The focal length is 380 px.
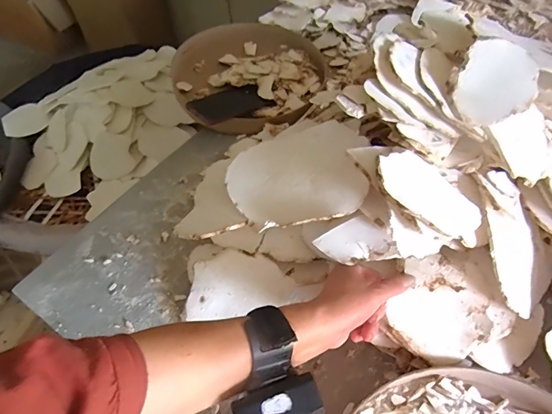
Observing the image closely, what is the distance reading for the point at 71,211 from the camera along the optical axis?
978 millimetres

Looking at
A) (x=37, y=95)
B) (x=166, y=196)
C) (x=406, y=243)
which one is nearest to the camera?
(x=406, y=243)

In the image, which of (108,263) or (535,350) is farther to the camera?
(108,263)

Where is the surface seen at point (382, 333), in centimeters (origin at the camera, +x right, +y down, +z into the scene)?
(11.6, 13.8, 41.9)

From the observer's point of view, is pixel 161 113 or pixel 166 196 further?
pixel 161 113

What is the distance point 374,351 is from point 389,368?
2.4 centimetres

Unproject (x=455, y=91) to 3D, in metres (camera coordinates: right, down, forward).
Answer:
(0.183, -0.118, 0.392)

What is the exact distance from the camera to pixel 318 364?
0.451 m

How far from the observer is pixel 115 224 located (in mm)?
598

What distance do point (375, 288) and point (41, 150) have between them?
42.38 inches

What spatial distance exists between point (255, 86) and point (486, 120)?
1.516 feet

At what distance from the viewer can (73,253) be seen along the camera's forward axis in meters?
0.568

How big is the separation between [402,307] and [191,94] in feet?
1.831

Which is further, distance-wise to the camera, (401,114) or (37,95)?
(37,95)

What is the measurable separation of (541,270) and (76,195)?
3.352ft

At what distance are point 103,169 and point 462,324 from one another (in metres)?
0.941

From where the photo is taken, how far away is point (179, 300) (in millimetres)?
507

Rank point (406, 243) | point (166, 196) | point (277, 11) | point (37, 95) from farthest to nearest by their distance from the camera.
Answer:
point (37, 95) > point (277, 11) > point (166, 196) > point (406, 243)

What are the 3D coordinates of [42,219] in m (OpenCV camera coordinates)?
(-0.611, 0.033, 1.004)

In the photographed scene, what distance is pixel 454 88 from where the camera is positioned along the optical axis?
393 mm

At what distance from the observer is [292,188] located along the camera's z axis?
0.443m

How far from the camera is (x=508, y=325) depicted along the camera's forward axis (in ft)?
1.390

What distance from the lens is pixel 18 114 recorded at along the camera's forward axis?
1.195 m
